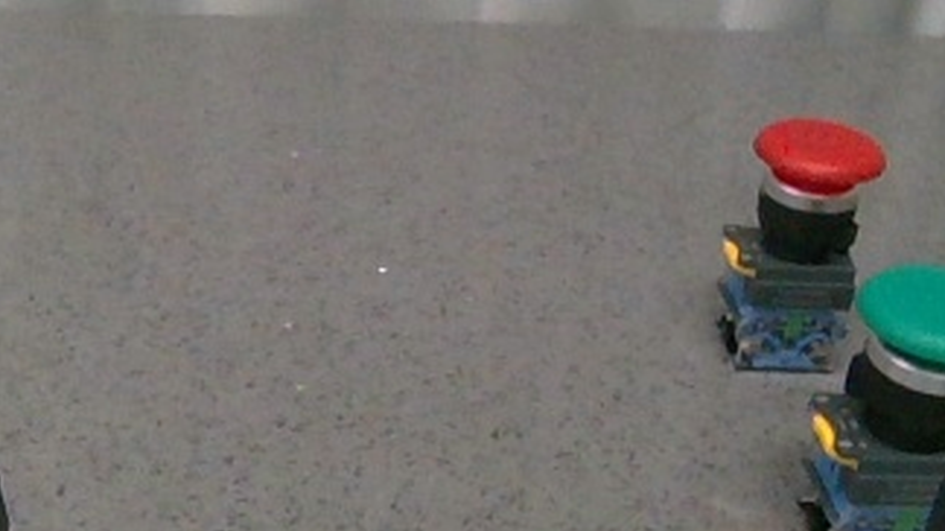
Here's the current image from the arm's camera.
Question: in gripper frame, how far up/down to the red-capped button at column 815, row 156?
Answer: down 84 millimetres

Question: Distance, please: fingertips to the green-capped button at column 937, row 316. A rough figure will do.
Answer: ~212 millimetres

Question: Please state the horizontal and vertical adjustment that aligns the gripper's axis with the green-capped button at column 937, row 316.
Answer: right 129 millimetres, down 82 millimetres

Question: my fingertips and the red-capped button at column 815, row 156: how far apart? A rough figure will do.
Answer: ~284 millimetres

